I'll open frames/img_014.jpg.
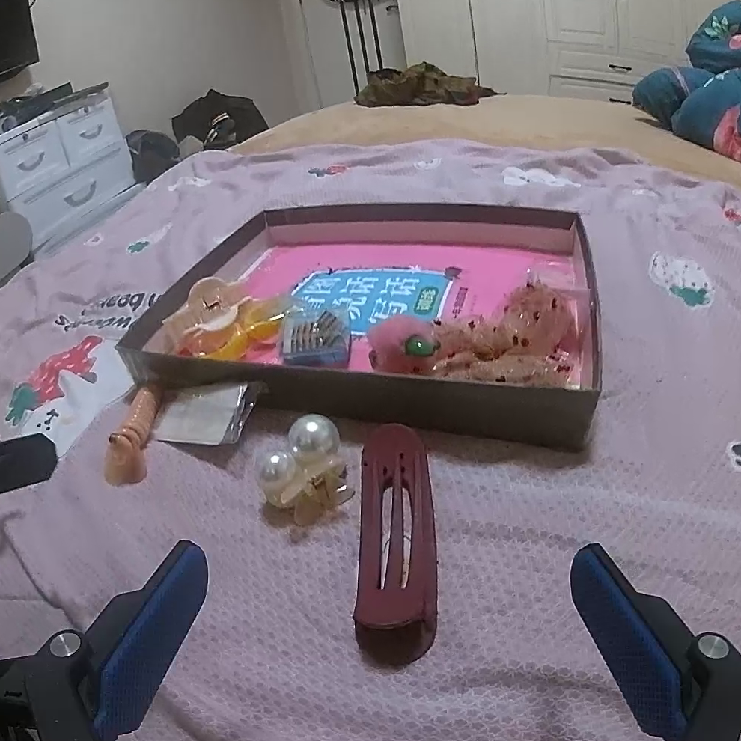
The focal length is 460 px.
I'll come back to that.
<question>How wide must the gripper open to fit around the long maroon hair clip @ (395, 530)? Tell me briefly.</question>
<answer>About 0.034 metres across.</answer>
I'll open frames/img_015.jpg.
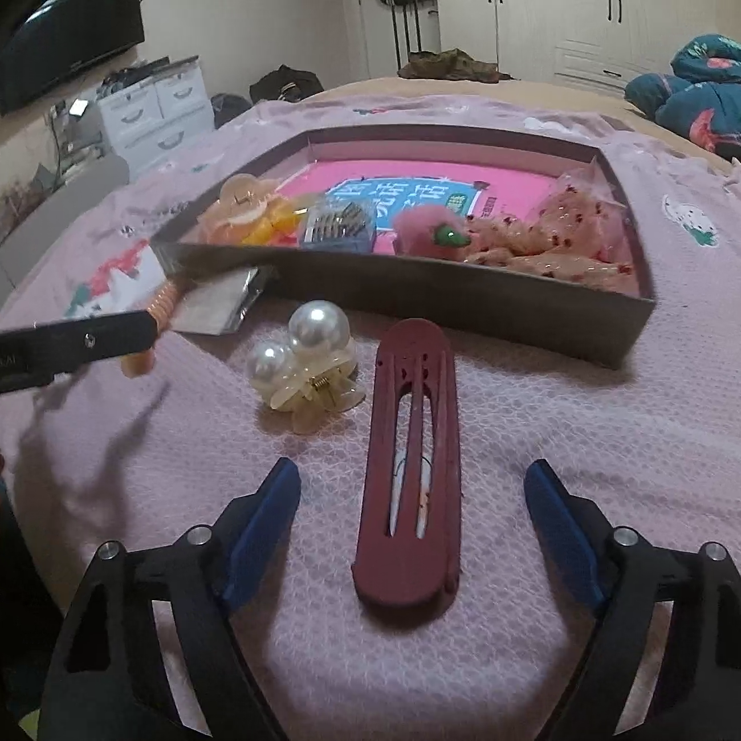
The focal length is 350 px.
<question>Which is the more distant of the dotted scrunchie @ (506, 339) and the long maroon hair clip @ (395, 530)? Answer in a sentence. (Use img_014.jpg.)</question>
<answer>The dotted scrunchie is deeper.</answer>
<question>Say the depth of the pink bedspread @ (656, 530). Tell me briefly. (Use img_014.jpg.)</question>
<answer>Close to 0.174 metres.</answer>
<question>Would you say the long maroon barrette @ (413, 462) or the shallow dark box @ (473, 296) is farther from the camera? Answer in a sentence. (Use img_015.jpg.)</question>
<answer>That would be the shallow dark box.</answer>
